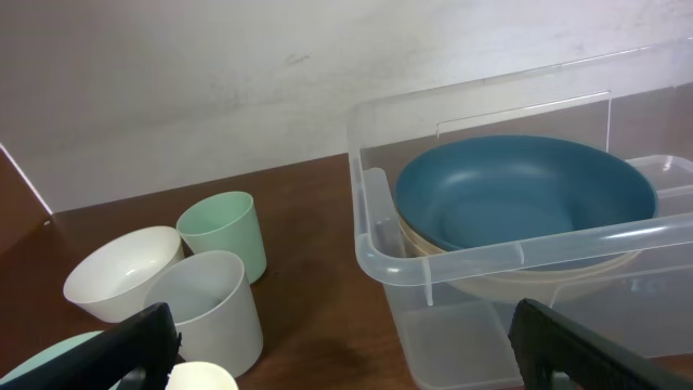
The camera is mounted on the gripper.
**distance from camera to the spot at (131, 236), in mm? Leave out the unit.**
414

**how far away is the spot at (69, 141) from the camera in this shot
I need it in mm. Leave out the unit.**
583

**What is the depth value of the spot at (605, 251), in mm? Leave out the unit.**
155

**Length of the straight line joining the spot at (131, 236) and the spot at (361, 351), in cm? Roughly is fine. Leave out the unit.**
31

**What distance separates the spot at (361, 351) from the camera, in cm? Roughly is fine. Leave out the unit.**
28

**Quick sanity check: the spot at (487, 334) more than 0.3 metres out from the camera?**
No

